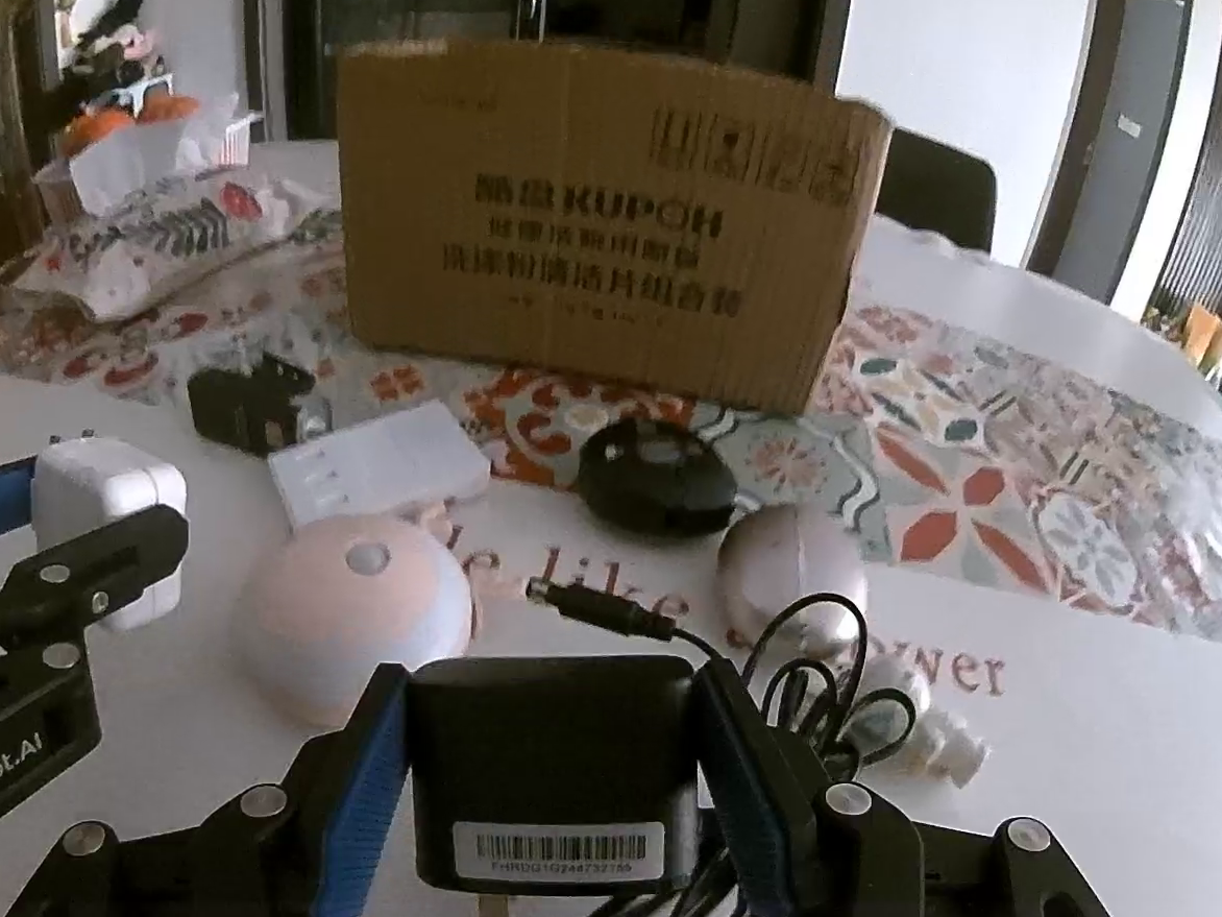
If both were the same real size, which would look smaller in the photo: the floral tissue pouch or the silvery egg-shaped mouse at (793, 576)?
(A) the silvery egg-shaped mouse
(B) the floral tissue pouch
Answer:
B
If a cursor that belongs on the silvery egg-shaped mouse at (793, 576) sat on the floral tissue pouch instead, which way would it be off, left or right?
(A) left
(B) right
Answer:
A
If the two objects switched spots, which would shift right in the camera's view, the silvery egg-shaped mouse at (793, 576) or the black power adapter?
(A) the silvery egg-shaped mouse
(B) the black power adapter
Answer:
B
If depth keying removed only the more distant of the floral tissue pouch and the silvery egg-shaped mouse at (793, 576), would the silvery egg-shaped mouse at (793, 576) stay in the picture?
(A) no
(B) yes
Answer:
B
If a ripple spread out evenly in all directions from the camera, which object would it pass first, the black power adapter or the black mouse at (653, 482)?
(A) the black power adapter
(B) the black mouse
Answer:
A
If you stood beside the camera facing the same way as the lens, which side is the floral tissue pouch on, right or left?
(A) right
(B) left
Answer:
B
